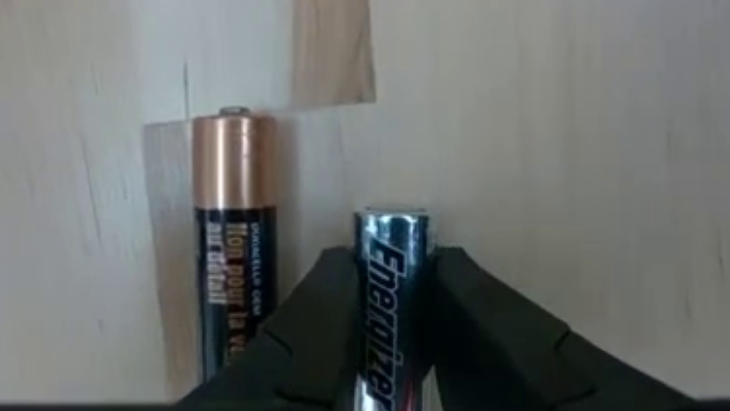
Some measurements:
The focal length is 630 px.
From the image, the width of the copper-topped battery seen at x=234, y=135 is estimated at 1.2 centimetres.
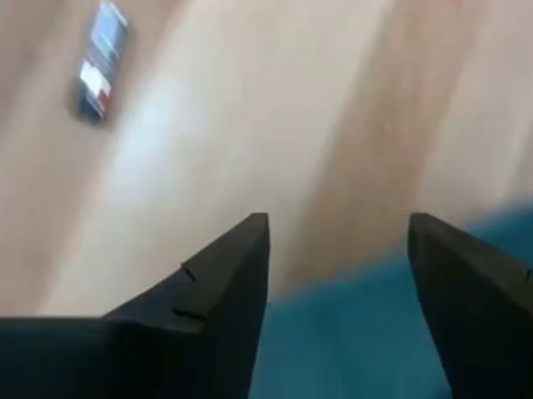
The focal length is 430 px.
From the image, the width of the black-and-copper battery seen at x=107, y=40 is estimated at 1.6 centimetres.
